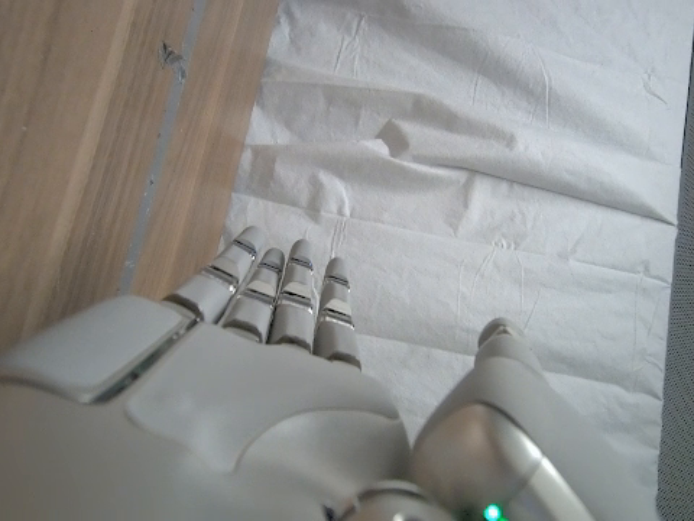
At what distance from the camera does the surface at (x=412, y=157) appear? [cm] Roughly is fine. Answer in JSON.
=> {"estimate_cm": 55}
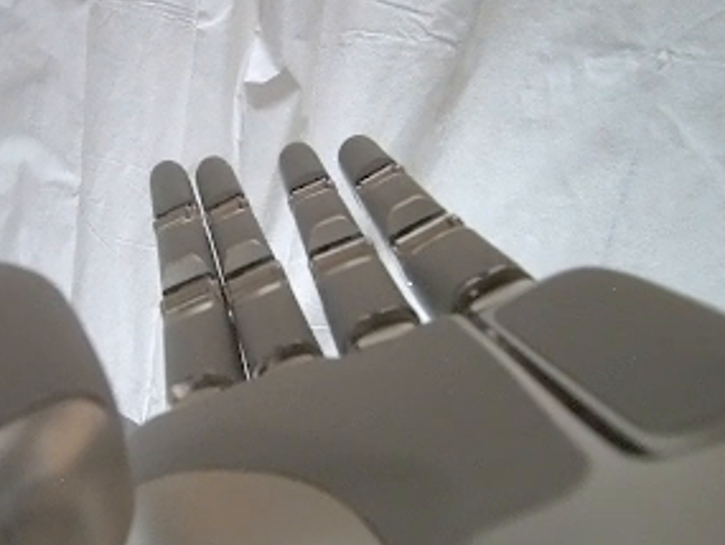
At what distance from the camera does the surface at (x=329, y=31) appear? [cm] Roughly is fine. Answer in JSON.
=> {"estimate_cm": 71}
